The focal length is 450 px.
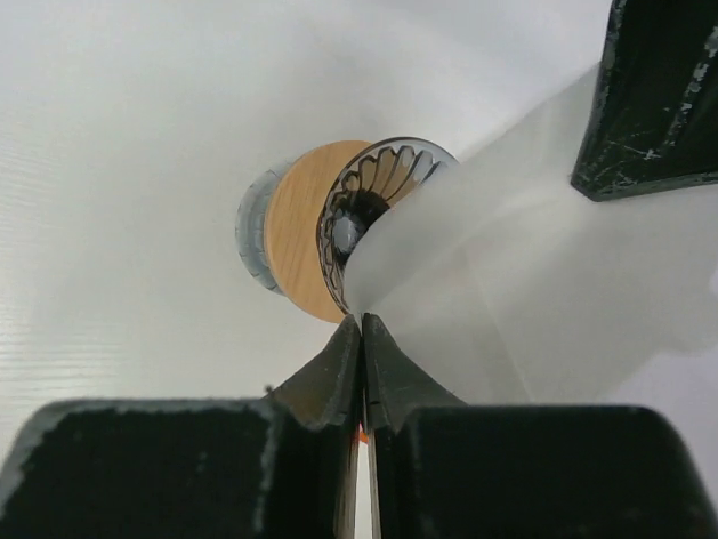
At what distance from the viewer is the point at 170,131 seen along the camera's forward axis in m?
0.323

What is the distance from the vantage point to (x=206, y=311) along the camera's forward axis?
352 mm

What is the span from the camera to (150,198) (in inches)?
12.69

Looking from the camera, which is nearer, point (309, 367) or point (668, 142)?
point (309, 367)

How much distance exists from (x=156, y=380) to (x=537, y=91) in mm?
494

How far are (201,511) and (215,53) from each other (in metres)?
0.364

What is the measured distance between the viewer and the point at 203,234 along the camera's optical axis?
34.4 cm

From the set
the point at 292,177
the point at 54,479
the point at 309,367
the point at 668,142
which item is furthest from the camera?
the point at 292,177

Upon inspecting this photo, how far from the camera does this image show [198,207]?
1.115 feet

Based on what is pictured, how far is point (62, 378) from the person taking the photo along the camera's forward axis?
308mm

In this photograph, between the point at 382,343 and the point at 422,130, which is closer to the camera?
the point at 382,343

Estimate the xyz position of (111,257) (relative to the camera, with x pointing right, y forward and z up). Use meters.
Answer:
(-0.175, 0.315, 0.008)

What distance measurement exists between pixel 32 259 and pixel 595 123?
32.8 centimetres

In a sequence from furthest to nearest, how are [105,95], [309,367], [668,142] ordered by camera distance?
1. [105,95]
2. [668,142]
3. [309,367]

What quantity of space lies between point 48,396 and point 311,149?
10.50 inches

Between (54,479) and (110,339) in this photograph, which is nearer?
(54,479)

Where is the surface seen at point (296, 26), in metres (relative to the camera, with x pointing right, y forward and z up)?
(-0.051, 0.360, 0.197)

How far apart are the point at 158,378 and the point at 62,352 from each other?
66 mm

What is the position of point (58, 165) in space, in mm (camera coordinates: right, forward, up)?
(-197, 293, 69)

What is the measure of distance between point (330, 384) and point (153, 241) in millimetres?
284

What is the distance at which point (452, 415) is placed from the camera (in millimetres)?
33

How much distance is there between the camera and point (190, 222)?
0.338m

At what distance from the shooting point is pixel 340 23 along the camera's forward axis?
1.244 ft
